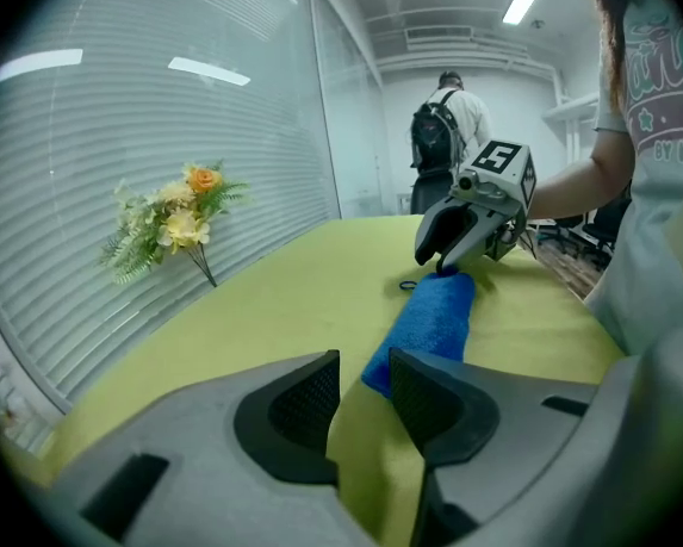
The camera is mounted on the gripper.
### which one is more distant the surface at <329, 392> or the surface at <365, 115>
The surface at <365, 115>

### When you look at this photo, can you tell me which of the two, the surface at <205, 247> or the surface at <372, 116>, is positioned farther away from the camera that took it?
The surface at <372, 116>

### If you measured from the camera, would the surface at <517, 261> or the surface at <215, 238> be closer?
The surface at <517, 261>

